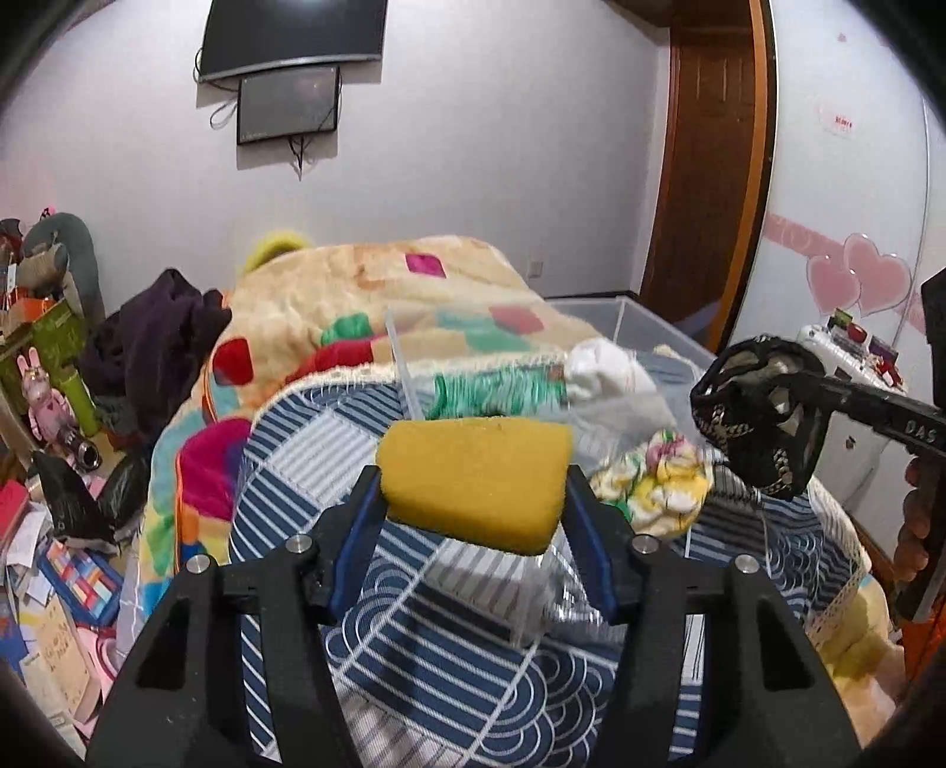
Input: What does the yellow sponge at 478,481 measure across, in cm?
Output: Approximately 3.7 cm.
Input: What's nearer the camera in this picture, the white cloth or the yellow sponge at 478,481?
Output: The yellow sponge.
